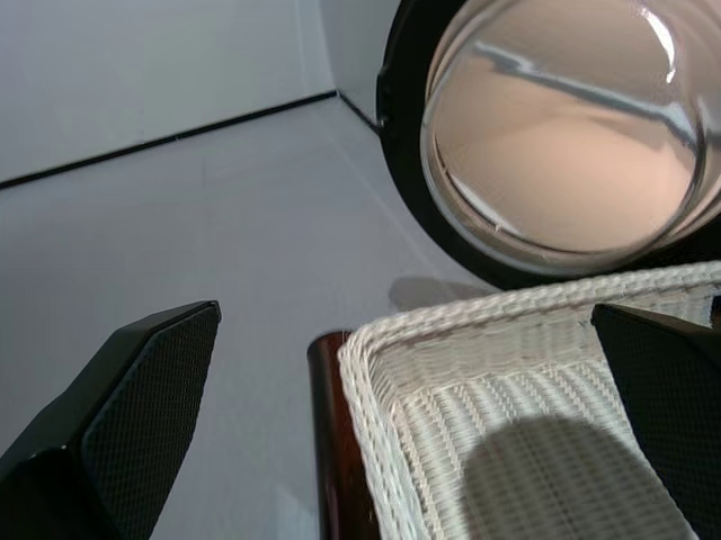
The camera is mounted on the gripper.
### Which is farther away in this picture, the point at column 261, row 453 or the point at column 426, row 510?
I think the point at column 261, row 453.

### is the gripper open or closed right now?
The gripper is open, with its two jaws spread wide apart.

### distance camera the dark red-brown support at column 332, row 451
Depth: 29.5 cm.

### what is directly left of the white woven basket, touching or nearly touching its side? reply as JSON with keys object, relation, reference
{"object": "dark red-brown glossy piece", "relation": "left of and next to", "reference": "white woven basket"}

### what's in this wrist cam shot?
A white woven basket with a dark red-brown piece beside it and a round, clear-fronted object with a black rim behind it, on a grey surface between two black gripper jaws.

